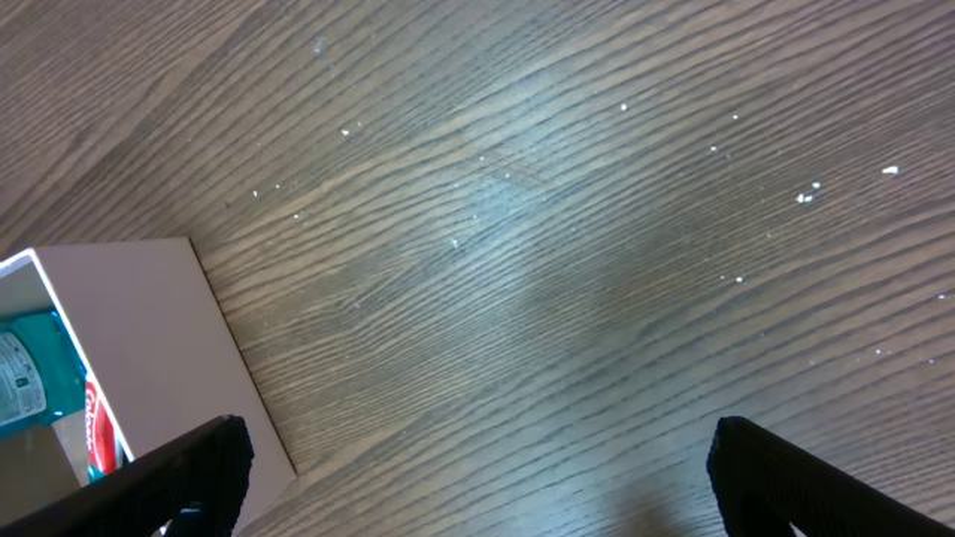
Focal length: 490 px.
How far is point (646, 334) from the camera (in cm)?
28.5
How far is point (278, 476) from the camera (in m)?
0.32
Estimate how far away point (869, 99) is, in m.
0.25
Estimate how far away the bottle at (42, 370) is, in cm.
33.7
